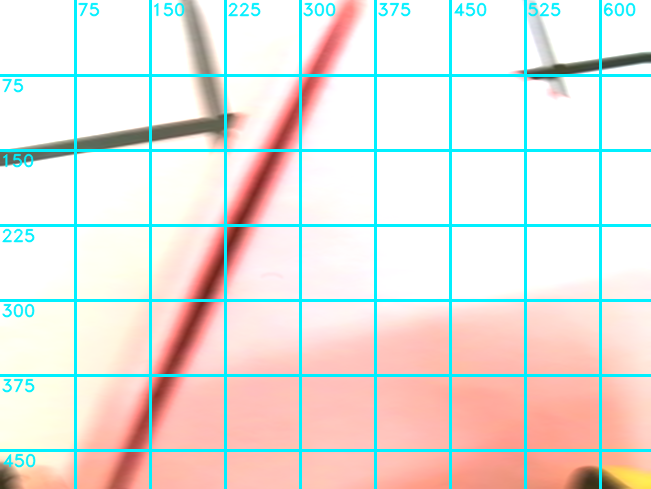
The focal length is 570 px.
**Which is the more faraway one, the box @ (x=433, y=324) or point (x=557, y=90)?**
point (x=557, y=90)

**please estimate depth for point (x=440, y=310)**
0.100 metres

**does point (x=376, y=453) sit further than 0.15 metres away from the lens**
no

